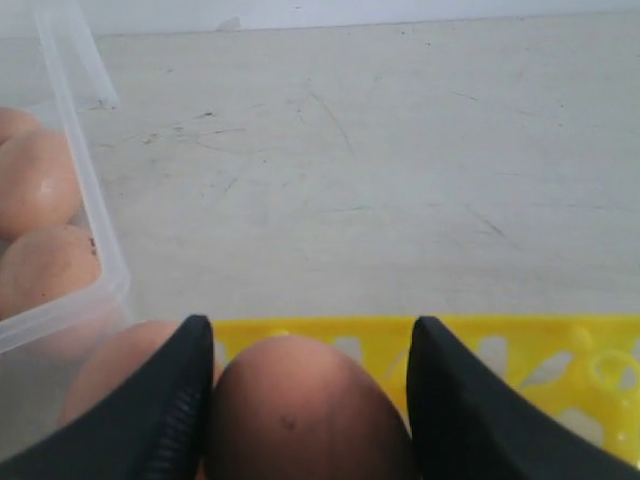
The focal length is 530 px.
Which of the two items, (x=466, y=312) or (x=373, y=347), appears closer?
(x=373, y=347)

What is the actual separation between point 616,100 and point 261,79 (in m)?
0.219

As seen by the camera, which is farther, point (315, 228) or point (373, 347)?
point (315, 228)

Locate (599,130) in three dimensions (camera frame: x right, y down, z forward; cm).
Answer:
(15.0, -5.9, 28.7)

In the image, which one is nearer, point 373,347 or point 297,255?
point 373,347

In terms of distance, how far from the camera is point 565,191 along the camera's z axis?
0.846 ft

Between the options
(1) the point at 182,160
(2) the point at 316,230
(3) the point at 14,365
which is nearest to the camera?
(3) the point at 14,365

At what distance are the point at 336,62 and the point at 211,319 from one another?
8.60 inches

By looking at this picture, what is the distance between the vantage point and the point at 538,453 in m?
0.071

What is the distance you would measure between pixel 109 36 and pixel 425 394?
0.425m

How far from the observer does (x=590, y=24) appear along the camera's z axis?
0.367 metres

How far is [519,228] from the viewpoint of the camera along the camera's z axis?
9.65 inches

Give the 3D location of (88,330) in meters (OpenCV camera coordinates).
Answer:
(-0.073, 0.028, 0.171)

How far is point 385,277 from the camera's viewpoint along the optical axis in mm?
233

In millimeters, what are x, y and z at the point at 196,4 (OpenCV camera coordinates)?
(-95, -181, 405)

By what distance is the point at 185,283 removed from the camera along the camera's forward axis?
242mm

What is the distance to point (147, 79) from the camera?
0.377 m

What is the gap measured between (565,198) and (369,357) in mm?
140

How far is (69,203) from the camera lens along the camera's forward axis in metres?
0.244

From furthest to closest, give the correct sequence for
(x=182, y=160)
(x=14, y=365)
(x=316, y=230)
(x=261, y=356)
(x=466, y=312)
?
(x=182, y=160) → (x=316, y=230) → (x=466, y=312) → (x=14, y=365) → (x=261, y=356)

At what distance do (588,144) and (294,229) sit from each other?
161 millimetres

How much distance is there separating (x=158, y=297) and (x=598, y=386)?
172mm

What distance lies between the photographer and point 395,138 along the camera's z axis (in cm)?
30.1
